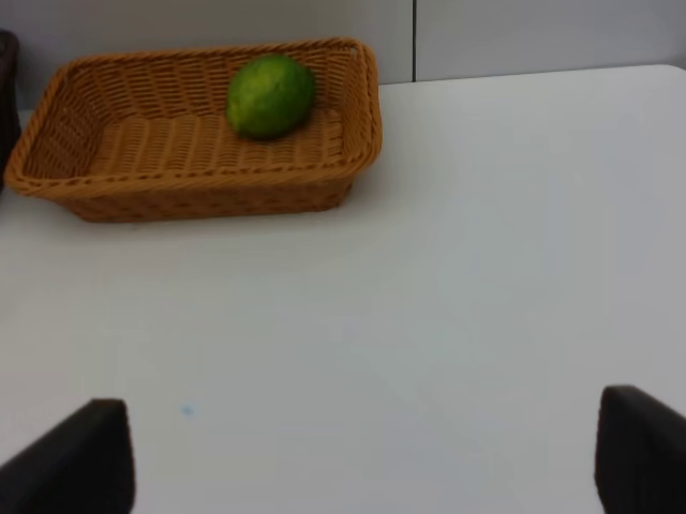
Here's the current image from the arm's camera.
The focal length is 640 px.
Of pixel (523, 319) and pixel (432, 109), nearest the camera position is pixel (523, 319).
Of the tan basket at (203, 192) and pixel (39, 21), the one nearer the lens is the tan basket at (203, 192).
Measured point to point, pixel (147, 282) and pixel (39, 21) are 0.326 m apart.
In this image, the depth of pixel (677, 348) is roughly 0.433 m.
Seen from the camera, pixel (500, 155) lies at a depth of 0.593 m.
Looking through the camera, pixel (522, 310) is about 0.463 m away.
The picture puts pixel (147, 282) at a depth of 0.509 m.
